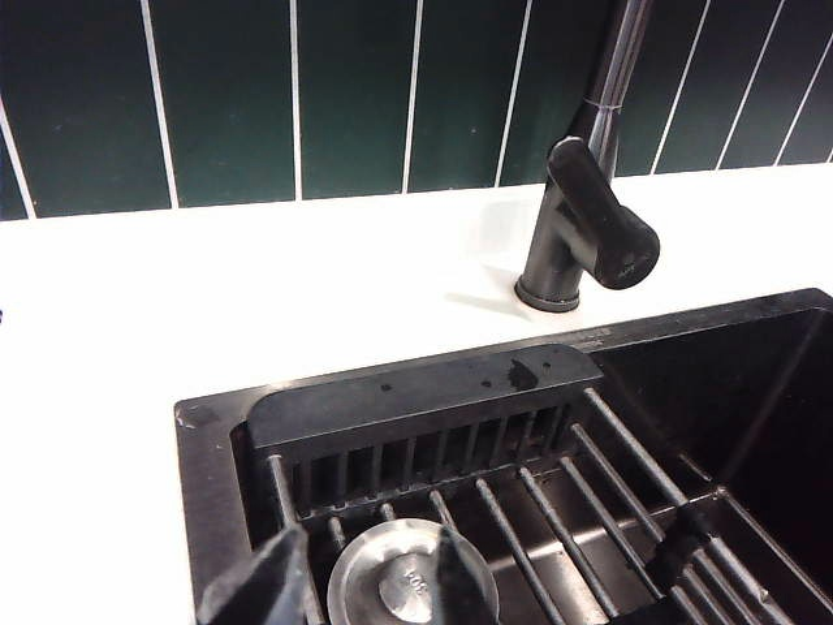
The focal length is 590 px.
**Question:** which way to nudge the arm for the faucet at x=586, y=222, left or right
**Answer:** The answer is right.

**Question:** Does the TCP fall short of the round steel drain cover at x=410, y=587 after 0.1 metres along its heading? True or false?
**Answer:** True.

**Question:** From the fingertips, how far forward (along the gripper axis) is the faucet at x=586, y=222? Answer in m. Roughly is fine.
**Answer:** Something like 0.27 metres.

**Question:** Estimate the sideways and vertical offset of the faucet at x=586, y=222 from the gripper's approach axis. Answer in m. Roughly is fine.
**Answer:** Shift 0.10 metres right and 0.04 metres down.

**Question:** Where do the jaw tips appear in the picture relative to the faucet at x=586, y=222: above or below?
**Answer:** In the picture, the jaw tips are below the faucet at x=586, y=222.

